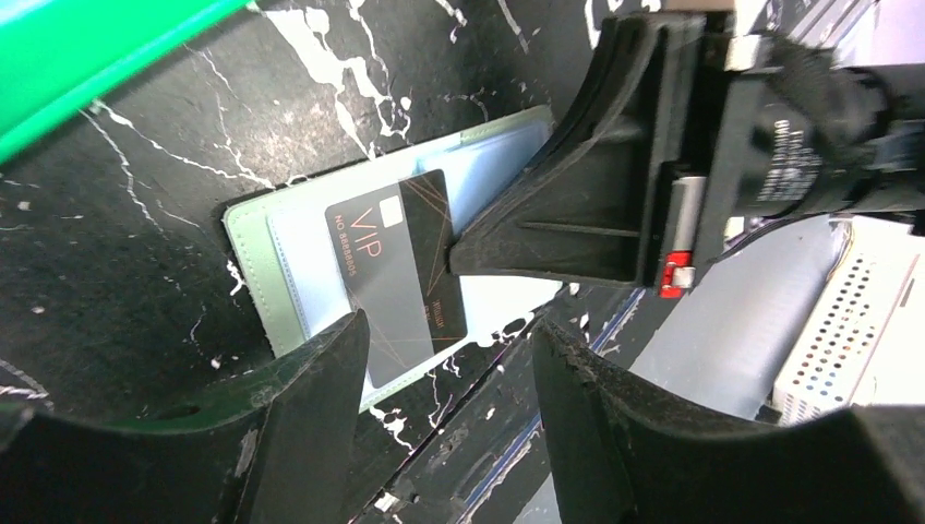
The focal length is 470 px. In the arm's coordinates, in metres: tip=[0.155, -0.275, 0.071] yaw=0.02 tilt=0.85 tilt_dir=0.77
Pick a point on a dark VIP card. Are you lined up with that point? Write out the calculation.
Dark VIP card: pixel (389, 229)
Going straight down, the gripper lands at: (362, 276)
Error right in the picture: about 0.013 m
Error up in the picture: about 0.018 m
Picture right, in the arm's axes = (cos(yaw), sin(yaw)) = (cos(0.02), sin(0.02)) = (1.000, 0.020)
Picture up, in the arm's axes = (-sin(yaw), cos(yaw)) = (-0.020, 1.000)
Move = error right * picture right + error up * picture up = 0.013 * (1.000, 0.020) + 0.018 * (-0.020, 1.000) = (0.013, 0.018) m
Goal = tip + move = (0.155, -0.275) + (0.013, 0.018) = (0.168, -0.257) m
Length of the move = sqrt(0.013^2 + 0.018^2) = 0.022 m
Lined up (within 0.02 m)? 0.022 >= 0.02, so no
